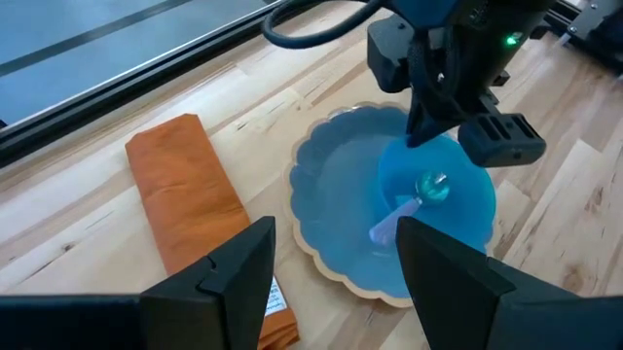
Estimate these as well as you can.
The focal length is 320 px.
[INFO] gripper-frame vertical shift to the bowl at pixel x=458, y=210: Down: 3.3 in.
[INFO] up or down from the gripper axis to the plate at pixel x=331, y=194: Down.
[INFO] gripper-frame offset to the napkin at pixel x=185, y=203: Left: 5.0 in, down: 2.5 in, forward: 6.3 in.
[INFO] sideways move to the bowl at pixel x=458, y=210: Right: 5.3 in.
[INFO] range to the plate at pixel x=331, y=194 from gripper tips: 8.6 in.
